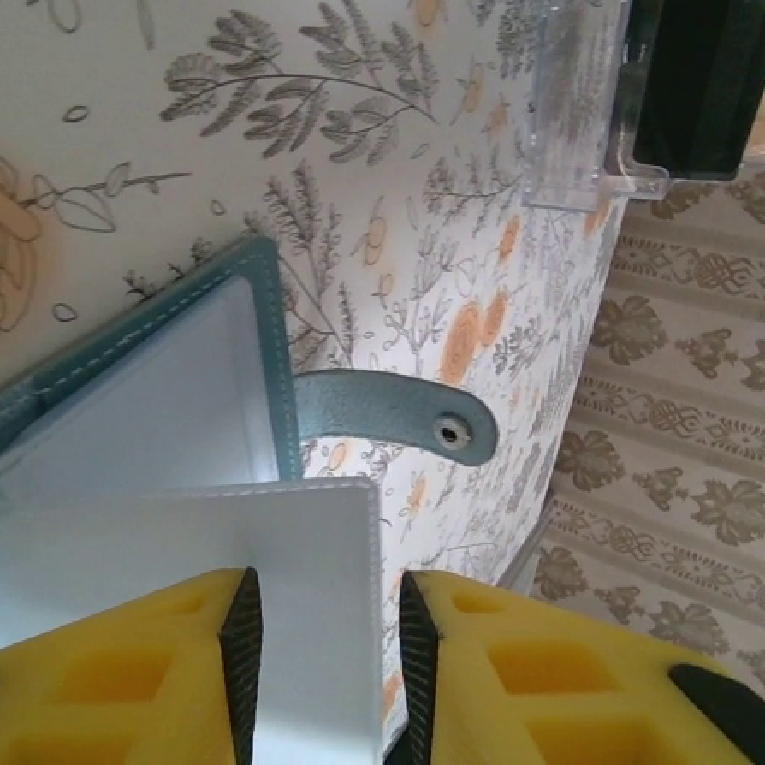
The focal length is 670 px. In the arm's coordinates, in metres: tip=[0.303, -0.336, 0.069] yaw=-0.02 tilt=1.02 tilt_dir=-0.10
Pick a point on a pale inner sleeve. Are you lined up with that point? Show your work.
Pale inner sleeve: pixel (194, 543)
Going straight down, the gripper lands at: (331, 599)
Offset right in the image: about -0.008 m
Offset up in the image: about 0.010 m
Image right, in the arm's axes = (cos(yaw), sin(yaw)) = (cos(-0.02), sin(-0.02)) = (1.000, -0.020)
Image up, in the arm's axes = (-sin(yaw), cos(yaw)) = (0.020, 1.000)
Move = offset right * image right + offset up * image up = -0.008 * (1.000, -0.020) + 0.010 * (0.020, 1.000) = (-0.008, 0.010) m
New position = tip + move = (0.303, -0.336) + (-0.008, 0.010) = (0.295, -0.326) m
Length of the move = sqrt((-0.008)^2 + 0.010^2) = 0.013 m
Lined up (within 0.02 m)? 0.013 < 0.02, so yes
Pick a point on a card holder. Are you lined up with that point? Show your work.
Card holder: pixel (23, 415)
Going straight down, the gripper lands at: (331, 599)
Offset right in the image: about -0.008 m
Offset up in the image: about 0.020 m
Image right, in the arm's axes = (cos(yaw), sin(yaw)) = (cos(-0.02), sin(-0.02)) = (1.000, -0.020)
Image up, in the arm's axes = (-sin(yaw), cos(yaw)) = (0.020, 1.000)
Move = offset right * image right + offset up * image up = -0.008 * (1.000, -0.020) + 0.020 * (0.020, 1.000) = (-0.008, 0.020) m
New position = tip + move = (0.303, -0.336) + (-0.008, 0.020) = (0.295, -0.316) m
Length of the move = sqrt((-0.008)^2 + 0.020^2) = 0.022 m
Lined up (within 0.02 m)? 0.022 >= 0.02, so no
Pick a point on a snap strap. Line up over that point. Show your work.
Snap strap: pixel (408, 418)
Going straight down, the gripper lands at: (331, 599)
Offset right in the image: about 0.071 m
Offset up in the image: about -0.020 m (measured in the arm's xy plane; from this camera angle, the point appears above the landing spot)
Image right, in the arm's axes = (cos(yaw), sin(yaw)) = (cos(-0.02), sin(-0.02)) = (1.000, -0.020)
Image up, in the arm's axes = (-sin(yaw), cos(yaw)) = (0.020, 1.000)
Move = offset right * image right + offset up * image up = 0.071 * (1.000, -0.020) + (-0.020) * (0.020, 1.000) = (0.071, -0.021) m
New position = tip + move = (0.303, -0.336) + (0.071, -0.021) = (0.374, -0.357) m
Length of the move = sqrt(0.071^2 + (-0.021)^2) = 0.074 m
Already lined up (within 0.02 m)? 0.074 >= 0.02, so no
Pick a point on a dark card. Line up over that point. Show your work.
Dark card: pixel (707, 55)
Going straight down, the gripper lands at: (331, 599)
Offset right in the image: about 0.260 m
Offset up in the image: about 0.047 m
Image right, in the arm's axes = (cos(yaw), sin(yaw)) = (cos(-0.02), sin(-0.02)) = (1.000, -0.020)
Image up, in the arm's axes = (-sin(yaw), cos(yaw)) = (0.020, 1.000)
Move = offset right * image right + offset up * image up = 0.260 * (1.000, -0.020) + 0.047 * (0.020, 1.000) = (0.261, 0.042) m
New position = tip + move = (0.303, -0.336) + (0.261, 0.042) = (0.564, -0.294) m
Length of the move = sqrt(0.261^2 + 0.042^2) = 0.264 m
Already lined up (within 0.02 m)? 0.264 >= 0.02, so no
